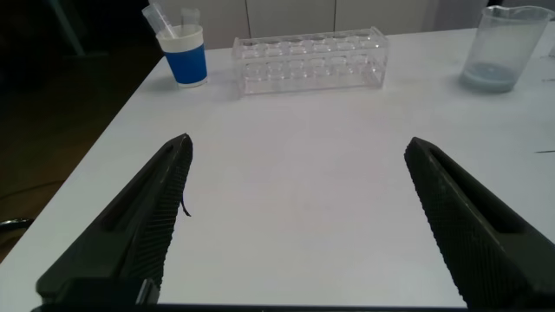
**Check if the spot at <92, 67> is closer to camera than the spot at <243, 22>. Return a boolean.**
False

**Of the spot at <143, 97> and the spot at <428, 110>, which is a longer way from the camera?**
The spot at <143, 97>.

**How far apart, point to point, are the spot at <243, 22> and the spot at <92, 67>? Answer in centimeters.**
220.1 cm.

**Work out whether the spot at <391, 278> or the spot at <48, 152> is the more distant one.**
The spot at <48, 152>.

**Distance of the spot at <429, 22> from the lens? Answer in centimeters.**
101.5 cm.

